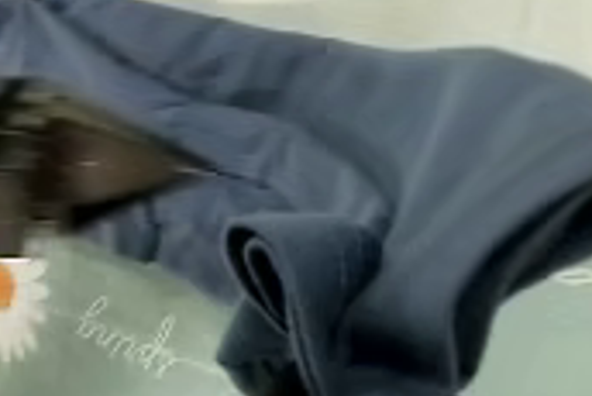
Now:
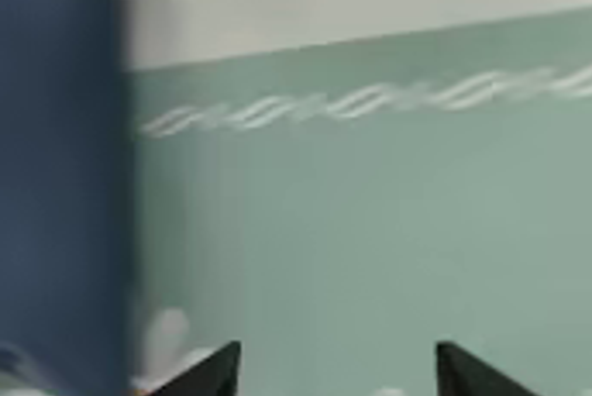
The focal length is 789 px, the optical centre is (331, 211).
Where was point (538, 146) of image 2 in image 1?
out of view
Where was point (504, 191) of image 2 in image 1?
out of view
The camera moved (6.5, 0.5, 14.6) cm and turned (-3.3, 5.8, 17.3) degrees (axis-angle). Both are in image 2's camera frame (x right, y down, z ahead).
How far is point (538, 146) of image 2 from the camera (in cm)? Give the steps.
Match in image 1: out of view, so can't triangulate
Depth by eye ≈ 23.0 cm
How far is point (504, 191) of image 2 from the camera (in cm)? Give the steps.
Match in image 1: out of view, so can't triangulate
Depth by eye ≈ 23.7 cm
